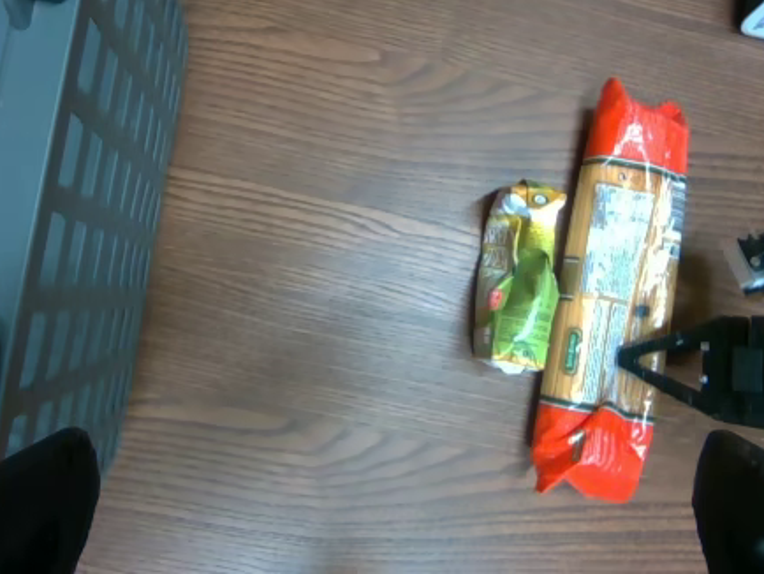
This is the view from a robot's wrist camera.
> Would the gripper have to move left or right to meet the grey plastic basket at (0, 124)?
left
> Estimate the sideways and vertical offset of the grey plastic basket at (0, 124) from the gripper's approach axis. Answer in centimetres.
left by 12.0 centimetres, up by 3.2 centimetres
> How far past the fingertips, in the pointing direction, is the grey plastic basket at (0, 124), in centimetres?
10.6 centimetres
